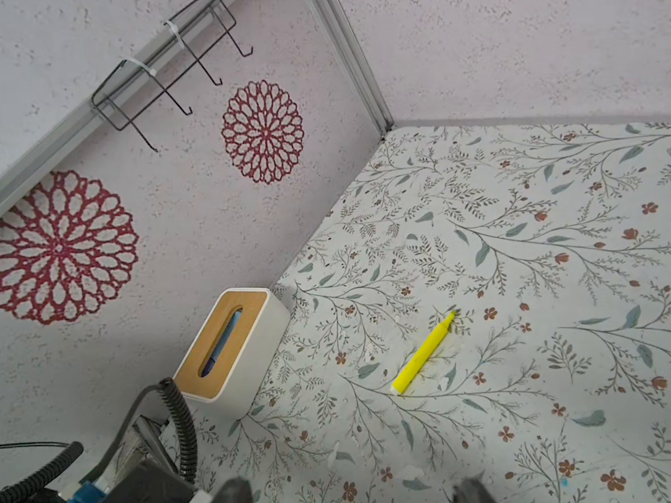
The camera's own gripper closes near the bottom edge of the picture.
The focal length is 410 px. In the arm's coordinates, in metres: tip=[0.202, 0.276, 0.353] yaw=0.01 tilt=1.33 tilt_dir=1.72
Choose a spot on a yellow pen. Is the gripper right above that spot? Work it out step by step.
Yellow pen: pixel (429, 347)
Spot straight below the gripper: below the image
Gap right in the image ≈ -0.071 m
Gap up in the image ≈ 0.271 m
Image right, in the arm's axes = (cos(yaw), sin(yaw)) = (cos(0.01), sin(0.01)) = (1.000, 0.010)
Image up, in the arm's axes = (-sin(yaw), cos(yaw)) = (-0.010, 1.000)
Move = gap right × image right + gap up × image up = -0.071 × (1.000, 0.010) + 0.271 × (-0.010, 1.000) = (-0.074, 0.270) m
Target = tip + move = (0.202, 0.276) + (-0.074, 0.270) = (0.128, 0.546) m
Length of the move = √((-0.074)² + 0.270²) = 0.280 m
Lined up (within 0.02 m)? 0.280 ≥ 0.02, so no
